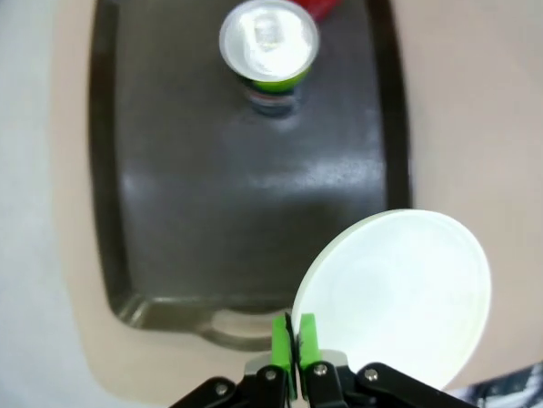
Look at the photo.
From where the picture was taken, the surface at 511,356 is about 0.33 m away.
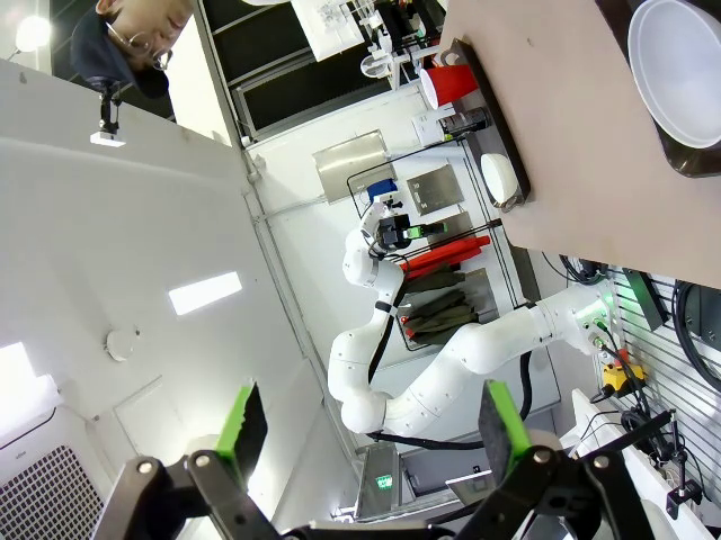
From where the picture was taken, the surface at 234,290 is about 3.20 m away.
